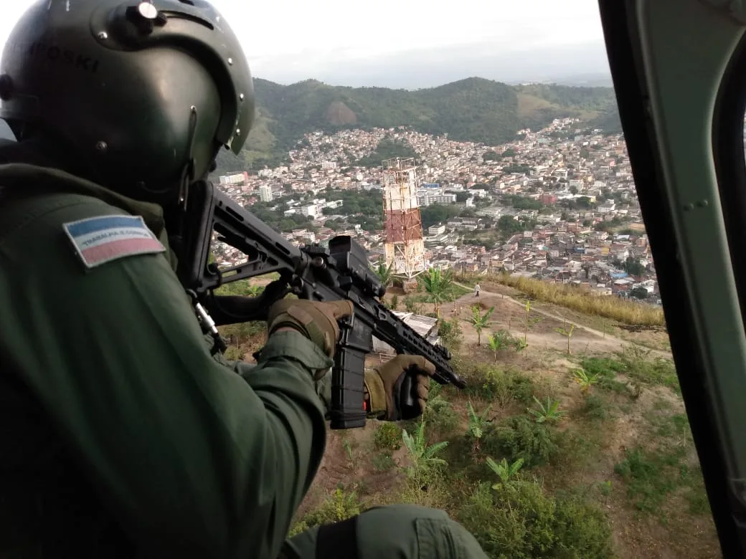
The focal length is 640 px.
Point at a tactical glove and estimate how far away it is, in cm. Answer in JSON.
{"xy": [310, 319], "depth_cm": 92.3}
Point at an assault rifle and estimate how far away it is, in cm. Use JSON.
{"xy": [305, 284], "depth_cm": 126.8}
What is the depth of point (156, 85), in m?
0.805
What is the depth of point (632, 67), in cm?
73.2
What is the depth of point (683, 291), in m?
0.793
